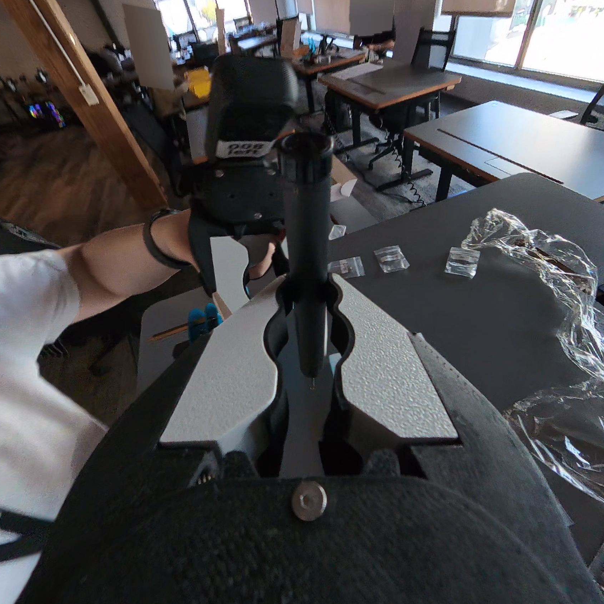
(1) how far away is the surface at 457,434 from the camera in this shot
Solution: approx. 63 mm
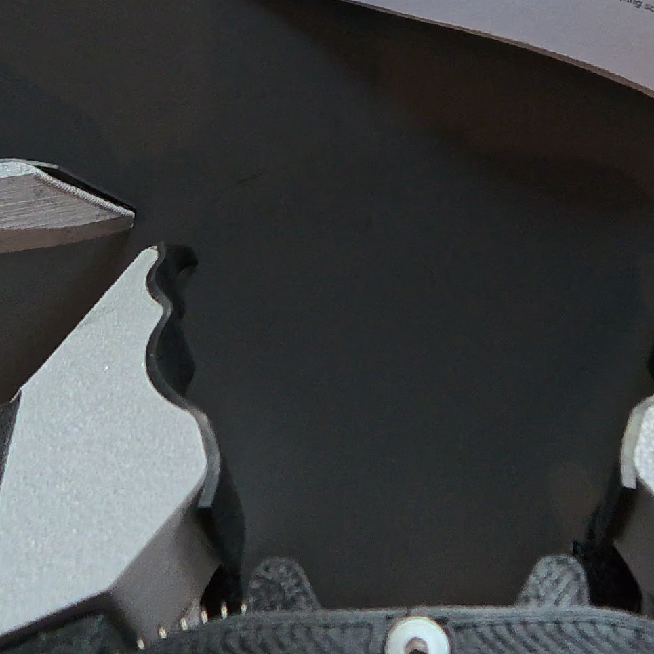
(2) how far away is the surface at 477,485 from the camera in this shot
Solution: approx. 132 mm
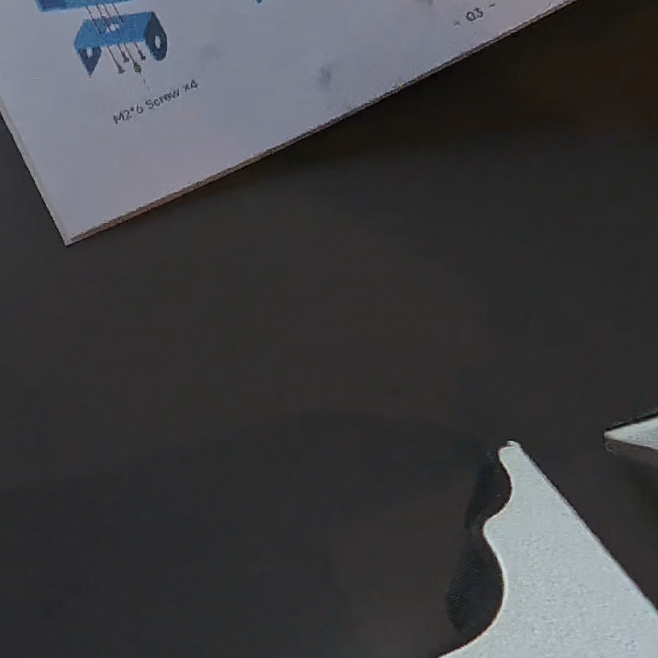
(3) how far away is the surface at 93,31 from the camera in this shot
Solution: approx. 175 mm
